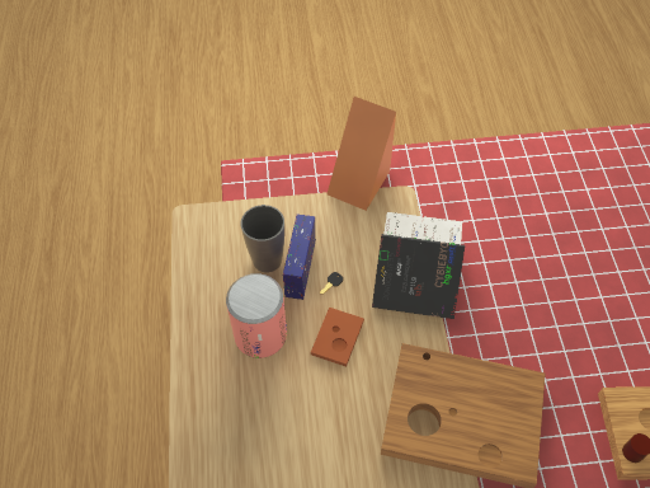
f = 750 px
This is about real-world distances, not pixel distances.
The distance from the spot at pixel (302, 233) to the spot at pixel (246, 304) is 16.3cm.
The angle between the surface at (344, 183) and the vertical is 33°.
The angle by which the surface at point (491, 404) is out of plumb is 90°.
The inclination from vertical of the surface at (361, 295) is 90°.
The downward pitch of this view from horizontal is 56°.
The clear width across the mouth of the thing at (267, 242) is 5.7cm.
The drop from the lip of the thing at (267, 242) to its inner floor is 9.2cm.
